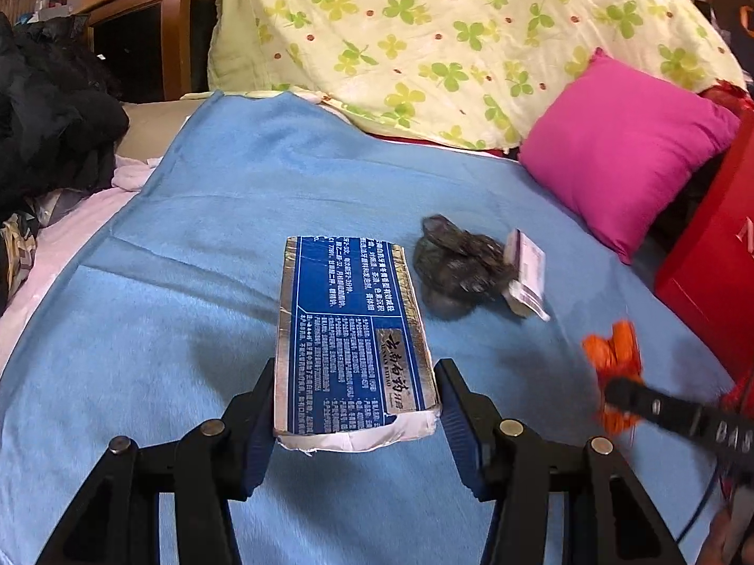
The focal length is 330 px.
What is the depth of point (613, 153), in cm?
36.2
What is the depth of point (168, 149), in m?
0.445
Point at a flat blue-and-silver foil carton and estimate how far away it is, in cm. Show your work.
Location: (353, 343)
Edge pixels: (275, 343), (427, 343)
Size in pixels = 427 − 275 = 152 px
Real size ≈ 5.5 cm
Depth = focal length × real size ÷ size in pixels = 330 × 5.5 ÷ 152 = 11.9 cm
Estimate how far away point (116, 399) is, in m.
0.176
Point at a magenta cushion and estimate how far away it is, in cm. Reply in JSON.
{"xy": [622, 158], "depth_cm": 34.8}
